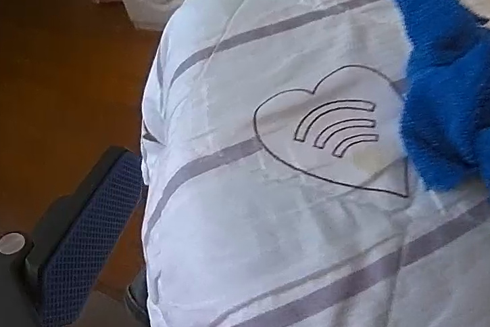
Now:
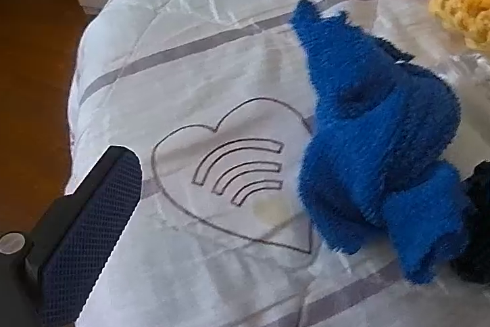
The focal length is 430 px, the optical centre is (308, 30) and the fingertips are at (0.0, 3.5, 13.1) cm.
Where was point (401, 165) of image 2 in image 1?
out of view
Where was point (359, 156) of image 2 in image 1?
[454, 95]
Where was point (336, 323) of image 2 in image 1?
[433, 260]
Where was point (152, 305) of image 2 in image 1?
[255, 255]
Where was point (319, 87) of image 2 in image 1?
[415, 39]
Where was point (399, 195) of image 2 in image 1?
[489, 131]
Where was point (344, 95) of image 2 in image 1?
[440, 42]
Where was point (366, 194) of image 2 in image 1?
[461, 130]
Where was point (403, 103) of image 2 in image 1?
[489, 50]
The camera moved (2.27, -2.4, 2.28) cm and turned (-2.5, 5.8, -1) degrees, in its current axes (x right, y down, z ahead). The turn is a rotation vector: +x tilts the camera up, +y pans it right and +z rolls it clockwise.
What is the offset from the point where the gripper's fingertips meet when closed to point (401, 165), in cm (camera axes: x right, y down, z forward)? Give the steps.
Match in image 1: out of view, so can't triangulate
Depth ≈ 14.1 cm
Right of the camera ≈ 3.2 cm
Down from the camera ≈ 4.7 cm
Offset = (right, down, depth) - fingertips = (3.2, 4.7, 14.1) - (0.0, 3.5, 13.1) = (3.2, 1.2, 1.0) cm
Would the fingertips close on that exact spot? maybe
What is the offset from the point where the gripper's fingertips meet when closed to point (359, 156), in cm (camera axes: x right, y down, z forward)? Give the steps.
Match in image 1: (454, 95)
Lens distortion: small
Without the rotation = (454, 95) rotated by (2.5, -5.8, 1) degrees = (405, 76)
Parallax in y = 76 - 156 = -80 px
Pixels from centre = 76 - 30 = 46 px
Depth = (focal length · move down - pixels from centre · move ahead) / parallax = (430 · (-2.4) - 46 · 2.28) / (-80) = (-1032 - 104.88) / (-80) = -1136.88 / (-80) = 14.2 cm
Right of the camera = (x - centre x) · depth / focal length = (359 - 308) · 14.2 / 430 = 1.7 cm
Down from the camera = (y - centre y) · depth / focal length = (156 - 30) · 14.2 / 430 = 4.2 cm
Offset = (right, down, depth) - fingertips = (1.7, 4.2, 14.2) - (0.0, 3.5, 13.1) = (1.7, 0.7, 1.1) cm
Would the fingertips close on that exact spot? maybe
